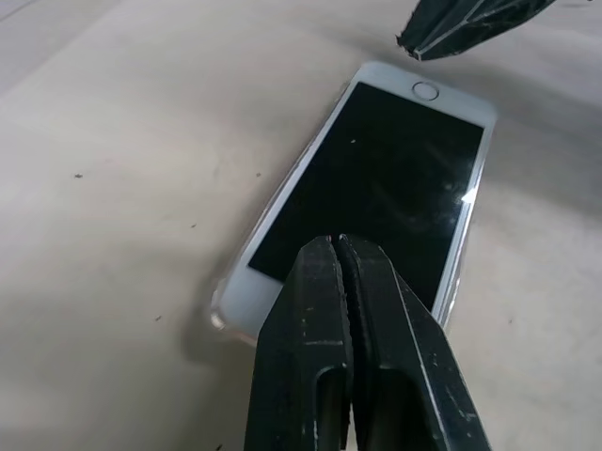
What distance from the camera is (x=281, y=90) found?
0.495ft

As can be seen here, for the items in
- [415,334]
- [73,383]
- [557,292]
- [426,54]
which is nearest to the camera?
[415,334]

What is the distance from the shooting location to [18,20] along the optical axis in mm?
155

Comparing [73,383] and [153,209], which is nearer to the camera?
[73,383]

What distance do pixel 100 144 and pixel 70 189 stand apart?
0.020 metres

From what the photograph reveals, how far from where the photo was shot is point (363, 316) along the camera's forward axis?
0.209 feet

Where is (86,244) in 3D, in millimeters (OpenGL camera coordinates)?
(-62, -5, -105)

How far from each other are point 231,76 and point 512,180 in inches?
4.59

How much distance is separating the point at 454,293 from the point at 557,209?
2.37 inches

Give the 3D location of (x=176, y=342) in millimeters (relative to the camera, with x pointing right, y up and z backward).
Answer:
(-32, -29, -93)

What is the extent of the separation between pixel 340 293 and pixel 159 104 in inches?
4.25

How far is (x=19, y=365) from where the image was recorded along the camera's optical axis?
86 mm

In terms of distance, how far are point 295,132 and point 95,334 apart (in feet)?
0.302

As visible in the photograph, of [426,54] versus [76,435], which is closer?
[76,435]

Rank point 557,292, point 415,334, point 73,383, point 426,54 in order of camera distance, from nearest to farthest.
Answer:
point 415,334, point 73,383, point 557,292, point 426,54

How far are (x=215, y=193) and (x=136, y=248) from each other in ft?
0.097

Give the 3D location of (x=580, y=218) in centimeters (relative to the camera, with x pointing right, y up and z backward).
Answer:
(10.1, 0.3, -13.3)

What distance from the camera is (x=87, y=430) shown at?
0.080m

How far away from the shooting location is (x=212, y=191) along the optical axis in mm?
121

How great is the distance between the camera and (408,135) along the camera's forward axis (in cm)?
13.8

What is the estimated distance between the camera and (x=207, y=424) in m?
0.084

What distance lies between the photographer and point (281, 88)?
5.97 inches

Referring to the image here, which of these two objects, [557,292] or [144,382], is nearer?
[144,382]
